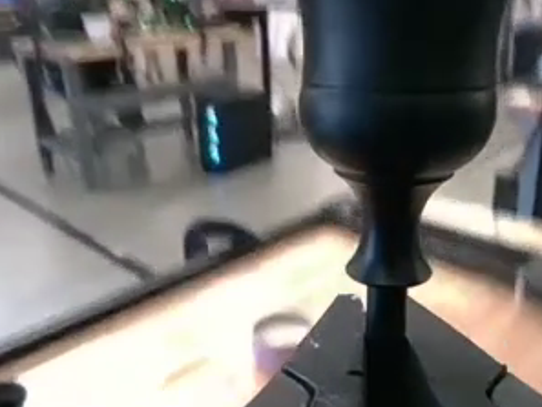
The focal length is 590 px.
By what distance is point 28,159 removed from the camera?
451.7 centimetres

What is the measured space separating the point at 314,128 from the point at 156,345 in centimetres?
56.7

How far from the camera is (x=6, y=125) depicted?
542.1cm

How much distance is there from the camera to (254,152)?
165.95 inches

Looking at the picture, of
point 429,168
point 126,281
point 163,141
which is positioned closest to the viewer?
point 429,168

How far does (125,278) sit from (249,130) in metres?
1.725

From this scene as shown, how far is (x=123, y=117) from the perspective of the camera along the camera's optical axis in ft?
13.410

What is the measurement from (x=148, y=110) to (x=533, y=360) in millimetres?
4294

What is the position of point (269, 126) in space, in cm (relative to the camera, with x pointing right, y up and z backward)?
(-0.6, 54.0, -423.4)

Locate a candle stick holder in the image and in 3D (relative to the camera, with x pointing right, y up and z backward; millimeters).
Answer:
[400,59], at (17, 19, -76)

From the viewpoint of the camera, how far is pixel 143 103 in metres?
3.927

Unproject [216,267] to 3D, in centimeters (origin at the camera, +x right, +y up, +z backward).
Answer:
(-6.9, -8.3, -76.6)

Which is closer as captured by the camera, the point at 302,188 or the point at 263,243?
the point at 263,243

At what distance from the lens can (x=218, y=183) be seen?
3932mm

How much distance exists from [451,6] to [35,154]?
4883 millimetres

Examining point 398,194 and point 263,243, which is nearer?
point 398,194

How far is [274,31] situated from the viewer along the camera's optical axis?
16.090 feet

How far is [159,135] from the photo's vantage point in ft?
16.192
